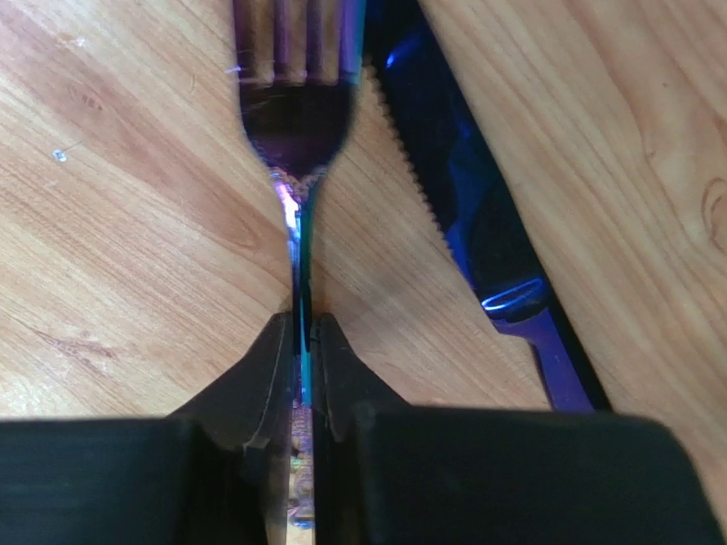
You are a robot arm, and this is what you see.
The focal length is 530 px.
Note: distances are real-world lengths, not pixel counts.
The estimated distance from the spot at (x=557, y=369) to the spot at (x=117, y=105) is 14.5 centimeters.
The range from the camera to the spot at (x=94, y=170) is 11.9 centimeters.
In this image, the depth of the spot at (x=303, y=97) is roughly 11.3 centimeters.
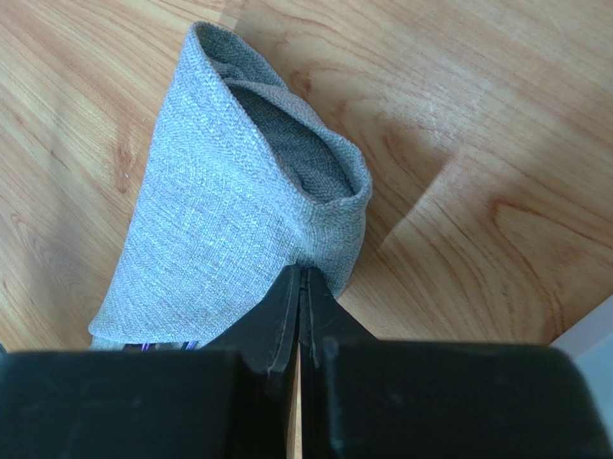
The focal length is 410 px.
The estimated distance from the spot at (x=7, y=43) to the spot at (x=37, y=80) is 3.4 centimeters.
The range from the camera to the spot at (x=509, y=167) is 11.2 centimeters.
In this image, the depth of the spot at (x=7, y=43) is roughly 23.4 centimeters.
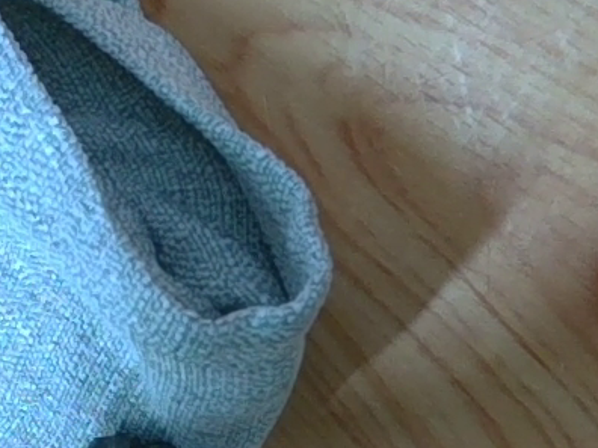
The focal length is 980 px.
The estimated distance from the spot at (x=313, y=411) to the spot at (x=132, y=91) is 5.2 centimeters.
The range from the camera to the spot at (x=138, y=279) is 11.8 centimeters.
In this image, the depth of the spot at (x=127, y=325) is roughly 12.3 centimeters.
